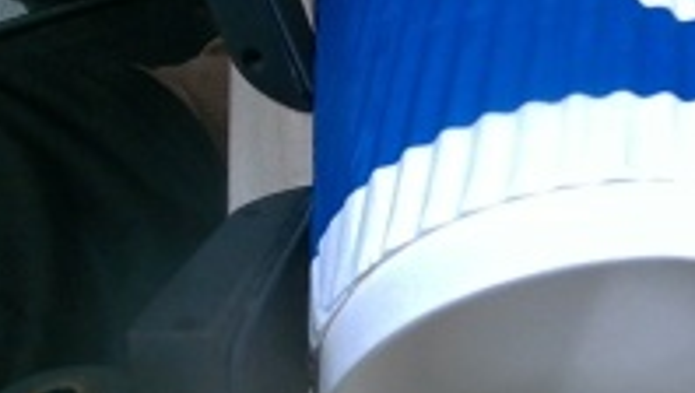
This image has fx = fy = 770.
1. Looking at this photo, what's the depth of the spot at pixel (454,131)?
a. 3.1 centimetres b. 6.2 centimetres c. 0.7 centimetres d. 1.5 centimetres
b.
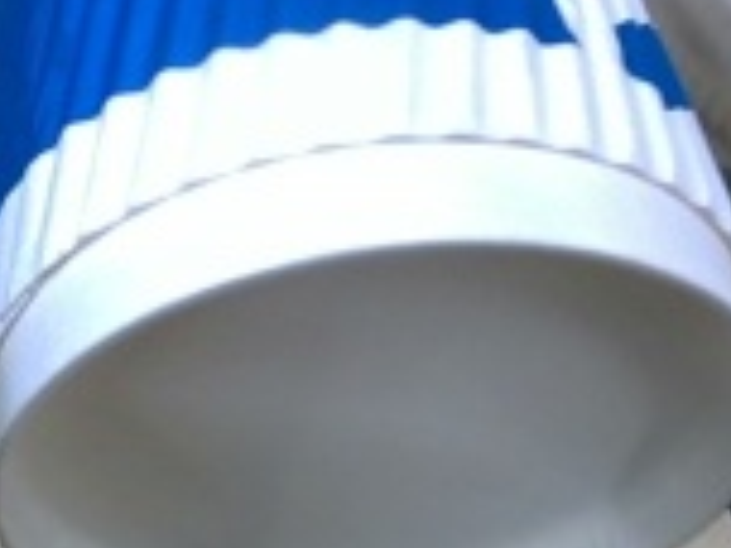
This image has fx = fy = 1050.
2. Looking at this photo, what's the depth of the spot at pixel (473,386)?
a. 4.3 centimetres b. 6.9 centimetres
b.
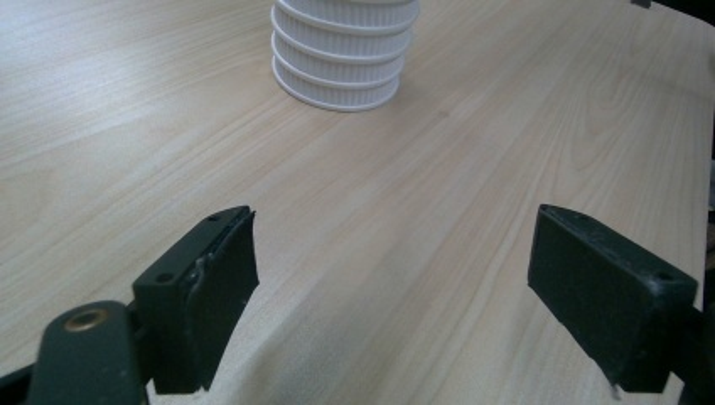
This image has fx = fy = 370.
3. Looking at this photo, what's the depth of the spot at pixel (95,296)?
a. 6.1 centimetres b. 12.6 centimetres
b.
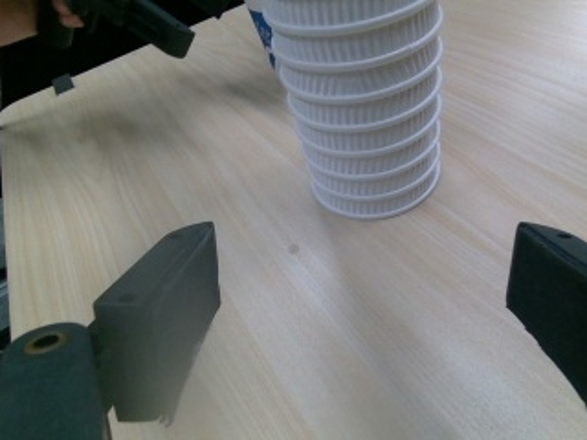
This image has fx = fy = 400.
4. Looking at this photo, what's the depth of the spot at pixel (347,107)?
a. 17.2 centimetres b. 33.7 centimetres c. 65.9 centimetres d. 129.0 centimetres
a.
